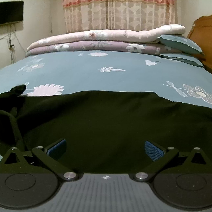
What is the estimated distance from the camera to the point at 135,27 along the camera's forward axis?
192.6 cm

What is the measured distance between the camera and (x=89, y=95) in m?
0.302

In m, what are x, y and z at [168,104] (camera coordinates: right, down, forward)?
(0.153, -0.005, 0.272)

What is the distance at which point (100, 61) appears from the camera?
0.654 meters

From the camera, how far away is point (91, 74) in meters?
0.487

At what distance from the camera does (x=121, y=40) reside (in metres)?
0.966

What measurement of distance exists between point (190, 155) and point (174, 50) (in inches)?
42.06

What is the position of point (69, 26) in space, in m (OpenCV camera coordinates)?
(-0.820, -1.786, 2.233)

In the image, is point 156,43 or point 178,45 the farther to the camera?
point 156,43

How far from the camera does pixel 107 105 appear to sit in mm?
279

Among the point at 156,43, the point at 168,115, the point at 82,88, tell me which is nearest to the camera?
the point at 168,115

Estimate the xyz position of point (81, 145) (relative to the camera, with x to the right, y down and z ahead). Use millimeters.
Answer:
(-41, 65, 194)

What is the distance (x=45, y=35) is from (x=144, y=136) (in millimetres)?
2689

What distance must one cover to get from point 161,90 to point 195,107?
0.140 meters

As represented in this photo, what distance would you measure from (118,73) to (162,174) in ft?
1.515

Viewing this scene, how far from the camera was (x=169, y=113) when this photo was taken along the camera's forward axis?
0.818ft

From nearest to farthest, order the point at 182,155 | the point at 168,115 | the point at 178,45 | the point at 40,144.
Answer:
the point at 182,155 → the point at 40,144 → the point at 168,115 → the point at 178,45

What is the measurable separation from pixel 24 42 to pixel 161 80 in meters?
2.214

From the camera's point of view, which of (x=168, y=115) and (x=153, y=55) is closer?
(x=168, y=115)

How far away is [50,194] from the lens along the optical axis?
37 millimetres

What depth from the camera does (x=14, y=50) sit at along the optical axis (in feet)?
4.608

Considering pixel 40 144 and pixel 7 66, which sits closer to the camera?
pixel 40 144

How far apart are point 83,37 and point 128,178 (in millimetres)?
1234
